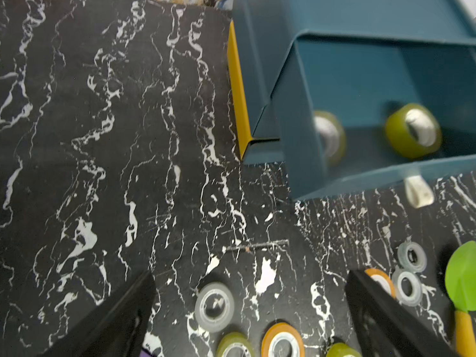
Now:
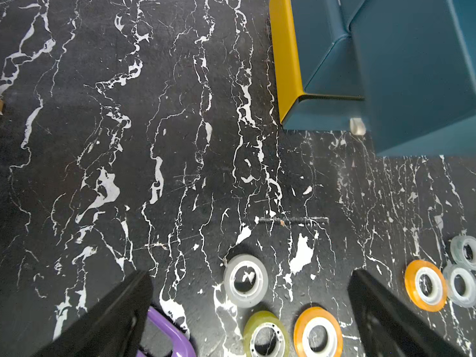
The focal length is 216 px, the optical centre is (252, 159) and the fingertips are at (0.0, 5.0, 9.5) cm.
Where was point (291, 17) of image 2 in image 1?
[240, 73]
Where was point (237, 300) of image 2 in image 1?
[207, 326]
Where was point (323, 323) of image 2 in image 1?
[286, 337]
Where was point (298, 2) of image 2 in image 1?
[243, 63]
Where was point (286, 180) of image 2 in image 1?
[249, 210]
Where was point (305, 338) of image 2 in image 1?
[270, 353]
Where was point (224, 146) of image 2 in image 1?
[191, 185]
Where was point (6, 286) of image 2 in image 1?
out of view
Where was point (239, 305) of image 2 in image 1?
[210, 330]
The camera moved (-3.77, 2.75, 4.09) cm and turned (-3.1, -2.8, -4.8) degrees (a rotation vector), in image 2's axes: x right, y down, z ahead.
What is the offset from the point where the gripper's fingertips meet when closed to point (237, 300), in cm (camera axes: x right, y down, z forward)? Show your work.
Same point in image 1: (207, 326)
Lens distortion: small
Without the rotation = (207, 326) rotated by (3.1, 2.8, 4.8) degrees = (207, 303)
Shift in x = 207 − 237 = -30 px
Pixels from centre = 207 − 252 = -45 px
Depth = (focal length × move right − pixels from centre × move ahead) / shift = (216 × (-3.77) − (-45) × 4.09) / (-30) = (-814.32 − (-184.05)) / (-30) = -630.27 / (-30) = 21.0 cm
Right of the camera ≈ -1.4 cm
Down from the camera ≈ 12.9 cm
Offset = (right, down, depth) − fingertips = (-1.4, 12.9, 21.0) − (0.0, 5.0, 9.5) = (-1.4, 7.9, 11.5) cm
Between the fingers? no
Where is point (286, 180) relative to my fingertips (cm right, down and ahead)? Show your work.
Same point in image 1: (249, 210)
Lens distortion: small
Without the rotation = (249, 210) rotated by (3.1, 2.8, 4.8) degrees = (256, 198)
Shift in x = 256 − 286 = -30 px
Pixels from centre = 256 − 252 = 4 px
Depth = (focal length × move right − pixels from centre × move ahead) / shift = (216 × (-3.77) − 4 × 4.09) / (-30) = (-814.32 − 16.36) / (-30) = -830.68 / (-30) = 27.7 cm
Right of the camera ≈ 4.4 cm
Down from the camera ≈ 2.5 cm
Offset = (right, down, depth) − fingertips = (4.4, 2.5, 27.7) − (0.0, 5.0, 9.5) = (4.4, -2.5, 18.2) cm
Between the fingers? no
